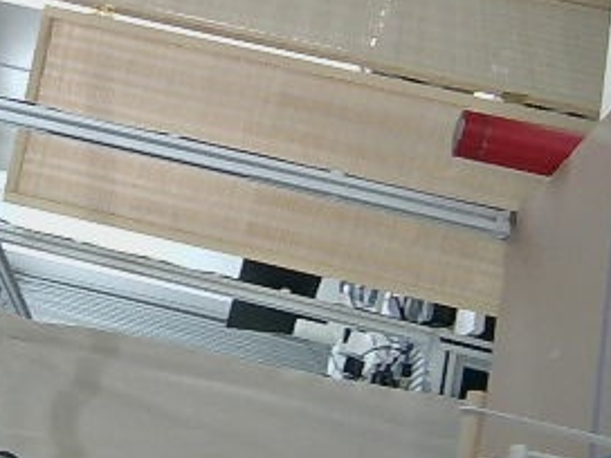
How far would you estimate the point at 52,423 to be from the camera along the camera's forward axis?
1900 mm

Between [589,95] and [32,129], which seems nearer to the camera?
[32,129]

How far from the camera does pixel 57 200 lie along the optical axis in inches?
76.88

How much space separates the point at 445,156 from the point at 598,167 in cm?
73.1

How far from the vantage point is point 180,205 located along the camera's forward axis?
1969 mm

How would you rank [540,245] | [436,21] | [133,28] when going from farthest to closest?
[436,21] > [133,28] > [540,245]

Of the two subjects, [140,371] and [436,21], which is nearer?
[140,371]

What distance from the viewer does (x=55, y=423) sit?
1900 millimetres

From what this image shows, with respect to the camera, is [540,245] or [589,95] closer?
[540,245]

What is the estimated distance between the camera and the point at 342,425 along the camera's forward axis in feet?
6.414

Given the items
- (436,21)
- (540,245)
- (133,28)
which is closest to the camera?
(540,245)

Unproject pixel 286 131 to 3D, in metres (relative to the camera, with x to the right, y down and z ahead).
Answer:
(-0.036, -0.183, 1.947)

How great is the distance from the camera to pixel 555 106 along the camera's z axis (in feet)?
6.600

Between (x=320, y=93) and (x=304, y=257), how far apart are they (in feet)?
1.014

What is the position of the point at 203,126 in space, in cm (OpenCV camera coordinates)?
(-19.2, -19.3, 194.4)

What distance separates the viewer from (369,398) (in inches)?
77.84

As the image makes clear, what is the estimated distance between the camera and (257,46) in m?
1.981

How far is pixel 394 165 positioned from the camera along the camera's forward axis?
6.399 ft

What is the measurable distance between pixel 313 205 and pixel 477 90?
0.373 m

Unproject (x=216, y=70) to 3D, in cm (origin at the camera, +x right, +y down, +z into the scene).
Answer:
(-16.7, -29.9, 194.7)

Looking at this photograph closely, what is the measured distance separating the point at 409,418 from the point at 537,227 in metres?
0.662

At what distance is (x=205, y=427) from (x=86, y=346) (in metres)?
0.274

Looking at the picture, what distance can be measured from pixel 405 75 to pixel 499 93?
175mm
